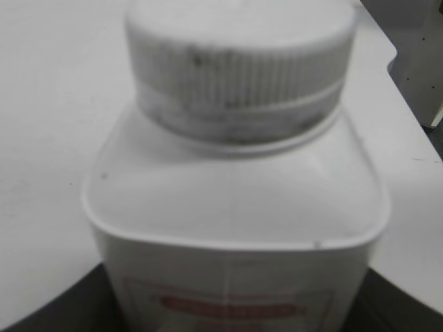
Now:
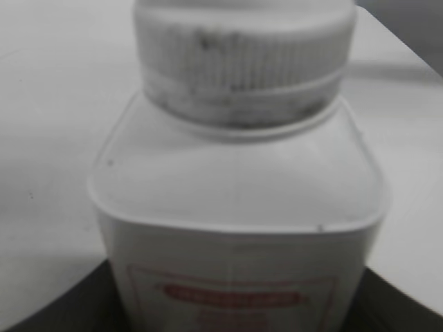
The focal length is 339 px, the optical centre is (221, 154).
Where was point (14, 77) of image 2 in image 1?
[12, 25]
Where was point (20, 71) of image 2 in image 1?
[17, 21]
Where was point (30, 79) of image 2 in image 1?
[23, 26]
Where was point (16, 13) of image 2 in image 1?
out of view
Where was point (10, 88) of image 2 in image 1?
[8, 32]
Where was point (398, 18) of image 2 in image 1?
out of view
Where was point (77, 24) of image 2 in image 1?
out of view
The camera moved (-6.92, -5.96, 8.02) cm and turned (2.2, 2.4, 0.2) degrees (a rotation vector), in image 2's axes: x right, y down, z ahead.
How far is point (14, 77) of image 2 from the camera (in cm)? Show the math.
In image 1: (12, 25)
Lens distortion: small
Without the rotation = (12, 25) rotated by (-2.2, -2.4, -0.2) degrees = (-5, 37)
Disparity in y = 37 - 77 = -40 px
Pixels from centre = 37 - 154 = -117 px
Depth = (focal length * move down - pixels from centre * move ahead) / disparity = (339 * (-5.96) - (-117) * 8.02) / (-40) = (-2020.44 - (-938.34)) / (-40) = -1082.1 / (-40) = 27.1 cm
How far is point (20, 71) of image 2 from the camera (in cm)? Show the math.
In image 1: (17, 21)
Lens distortion: small
Without the rotation = (17, 21) rotated by (-2.2, -2.4, -0.2) degrees = (0, 33)
Disparity in y = 33 - 71 = -38 px
Pixels from centre = 33 - 154 = -121 px
Depth = (focal length * move down - pixels from centre * move ahead) / disparity = (339 * (-5.96) - (-121) * 8.02) / (-38) = (-2020.44 - (-970.42)) / (-38) = -1050.02 / (-38) = 27.6 cm
